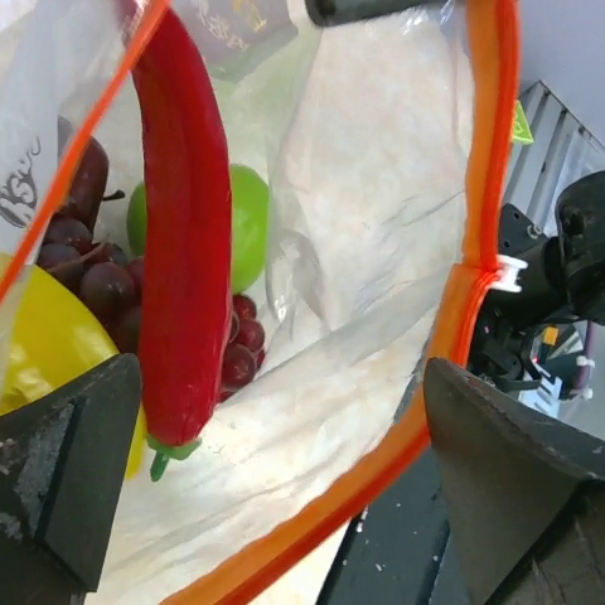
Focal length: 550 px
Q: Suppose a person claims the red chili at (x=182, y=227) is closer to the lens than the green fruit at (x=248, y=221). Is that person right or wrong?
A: Right
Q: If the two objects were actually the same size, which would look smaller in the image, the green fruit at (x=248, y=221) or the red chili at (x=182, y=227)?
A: The green fruit
